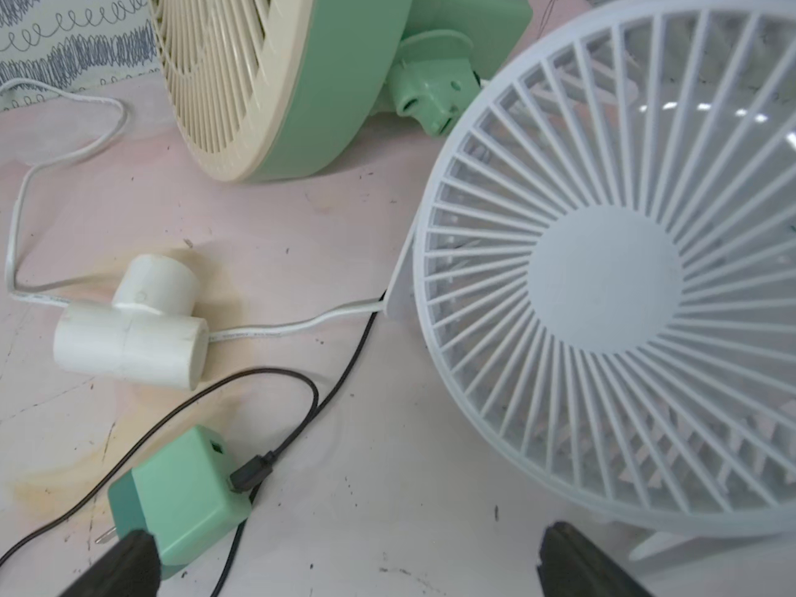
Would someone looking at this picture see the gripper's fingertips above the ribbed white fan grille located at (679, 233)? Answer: No.
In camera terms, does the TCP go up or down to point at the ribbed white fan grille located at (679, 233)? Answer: Up.
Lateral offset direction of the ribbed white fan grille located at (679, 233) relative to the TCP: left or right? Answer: Right.
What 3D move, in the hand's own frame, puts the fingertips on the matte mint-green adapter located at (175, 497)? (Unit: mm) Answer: Left by 68 millimetres, then down by 47 millimetres, then forward by 54 millimetres.
